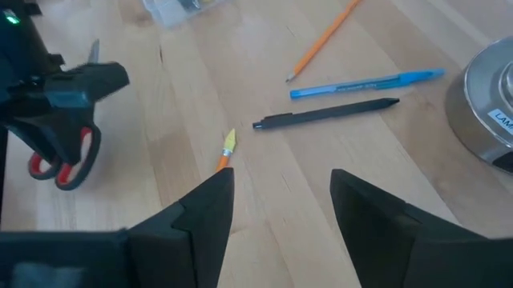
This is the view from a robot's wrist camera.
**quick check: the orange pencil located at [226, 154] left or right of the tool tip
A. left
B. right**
A. left

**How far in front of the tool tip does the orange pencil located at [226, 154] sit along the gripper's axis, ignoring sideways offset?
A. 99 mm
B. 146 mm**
B. 146 mm

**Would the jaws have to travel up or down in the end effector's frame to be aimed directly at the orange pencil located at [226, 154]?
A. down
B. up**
A. down

